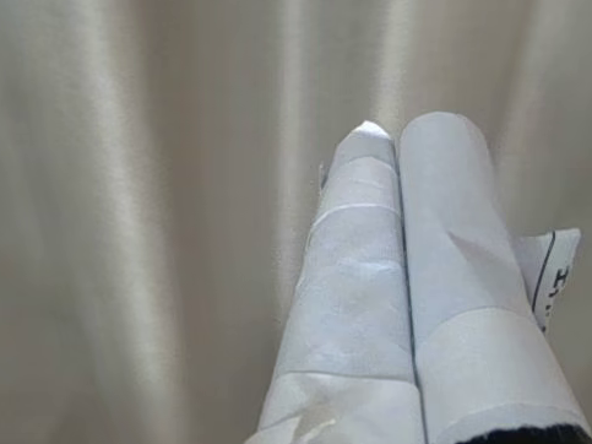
* **pixel (91, 44) z distance from camera (cm):** 40.2
* **pixel (258, 44) depth from viewpoint (cm):** 40.4
* **measured depth of pixel (201, 84) (cm):** 42.1
* **camera range to pixel (271, 22) (cm):** 39.4
* **pixel (258, 44) distance from pixel (201, 84) (cm):** 3.9
